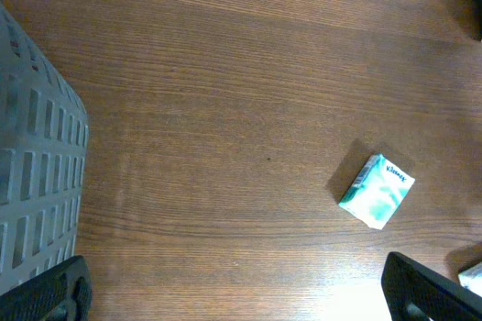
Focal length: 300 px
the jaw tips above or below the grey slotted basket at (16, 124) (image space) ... below
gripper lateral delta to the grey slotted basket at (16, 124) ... 11.2 cm to the left
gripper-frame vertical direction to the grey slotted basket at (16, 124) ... up
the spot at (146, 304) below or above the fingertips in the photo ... below
